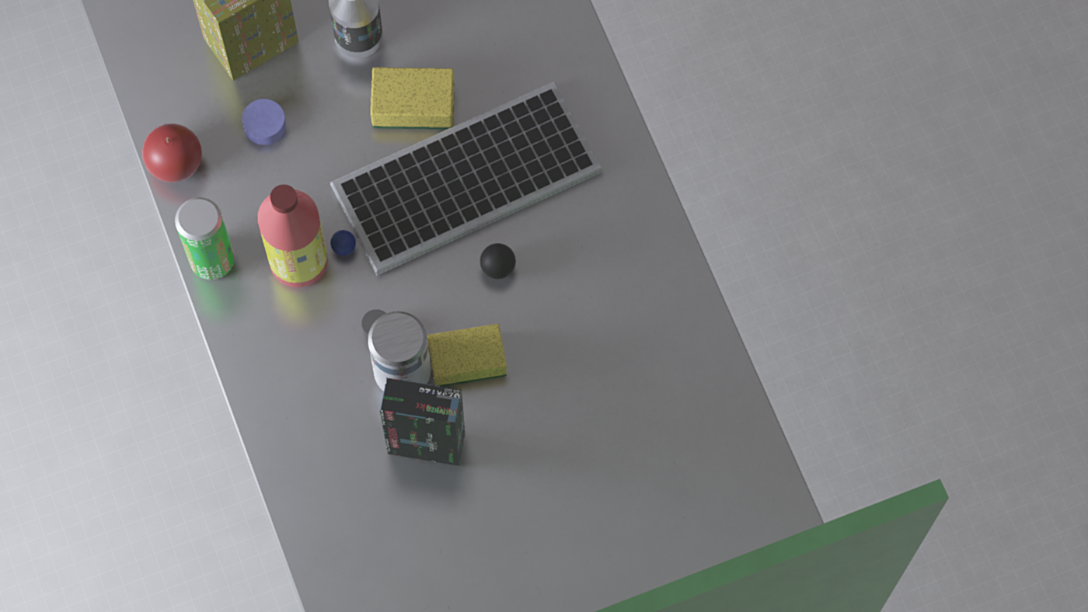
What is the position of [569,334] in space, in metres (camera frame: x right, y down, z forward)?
(0.030, 0.033, 2.853)

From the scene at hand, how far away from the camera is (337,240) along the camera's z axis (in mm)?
2861

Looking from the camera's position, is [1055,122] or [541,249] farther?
[1055,122]

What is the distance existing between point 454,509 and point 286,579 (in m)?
0.868

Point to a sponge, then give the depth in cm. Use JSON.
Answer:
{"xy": [413, 98], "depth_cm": 291.2}

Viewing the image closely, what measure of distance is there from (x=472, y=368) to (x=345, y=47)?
447mm

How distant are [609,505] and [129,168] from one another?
1.335 meters

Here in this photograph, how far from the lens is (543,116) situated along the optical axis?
2931mm

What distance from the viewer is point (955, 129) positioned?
12.602 ft

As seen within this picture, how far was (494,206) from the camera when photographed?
2891 millimetres

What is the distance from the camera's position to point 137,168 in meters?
3.809

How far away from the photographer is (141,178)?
3.803m

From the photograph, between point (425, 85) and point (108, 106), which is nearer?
point (425, 85)

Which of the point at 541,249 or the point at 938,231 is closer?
the point at 541,249

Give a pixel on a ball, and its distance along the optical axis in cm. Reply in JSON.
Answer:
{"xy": [497, 261], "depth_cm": 284.0}

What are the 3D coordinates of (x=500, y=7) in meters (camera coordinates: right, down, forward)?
(-0.054, -0.370, 3.001)

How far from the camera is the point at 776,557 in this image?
2.245 meters

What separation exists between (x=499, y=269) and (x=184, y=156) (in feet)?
1.302

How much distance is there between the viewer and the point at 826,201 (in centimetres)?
379.7
